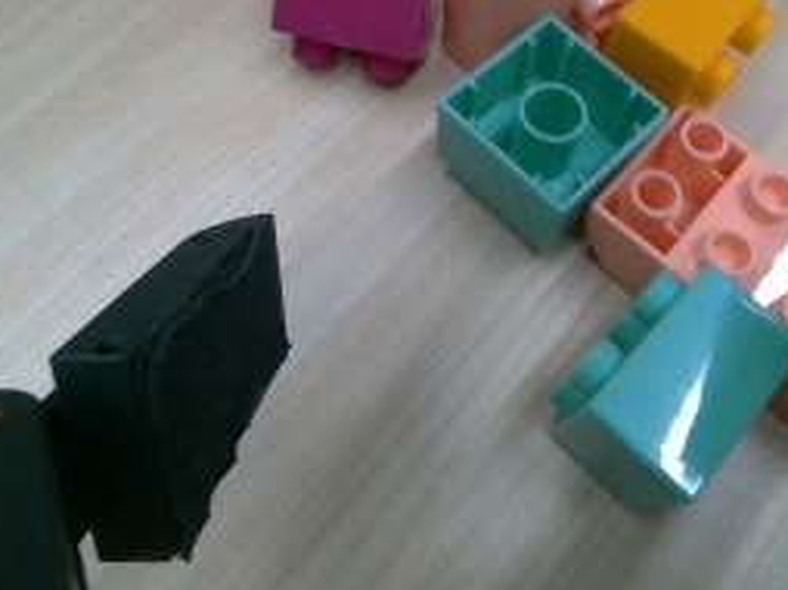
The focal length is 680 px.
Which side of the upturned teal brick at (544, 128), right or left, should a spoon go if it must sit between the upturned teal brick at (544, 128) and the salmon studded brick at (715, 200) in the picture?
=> right
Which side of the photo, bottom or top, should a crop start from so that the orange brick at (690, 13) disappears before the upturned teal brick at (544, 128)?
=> top
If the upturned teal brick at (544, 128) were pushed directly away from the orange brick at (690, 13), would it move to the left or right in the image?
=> left
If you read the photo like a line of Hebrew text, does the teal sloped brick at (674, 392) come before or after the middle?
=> before
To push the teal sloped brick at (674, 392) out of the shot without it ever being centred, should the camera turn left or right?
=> left
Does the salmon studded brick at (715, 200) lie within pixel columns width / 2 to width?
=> yes
